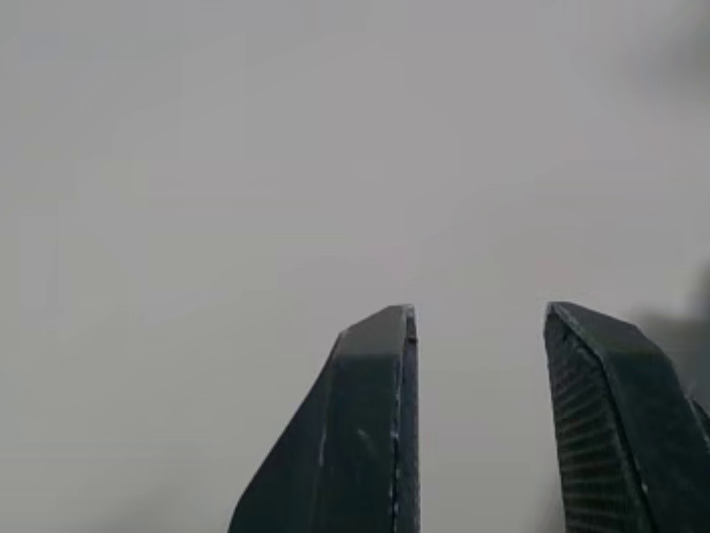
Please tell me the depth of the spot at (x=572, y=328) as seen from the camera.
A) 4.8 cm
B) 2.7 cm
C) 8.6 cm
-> C) 8.6 cm
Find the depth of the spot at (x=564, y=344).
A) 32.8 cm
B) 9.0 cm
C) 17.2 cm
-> B) 9.0 cm
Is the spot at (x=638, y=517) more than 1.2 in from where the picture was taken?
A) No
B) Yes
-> B) Yes
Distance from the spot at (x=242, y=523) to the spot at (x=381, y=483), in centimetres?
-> 1.2 cm
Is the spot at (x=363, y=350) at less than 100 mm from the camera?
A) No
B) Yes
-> B) Yes
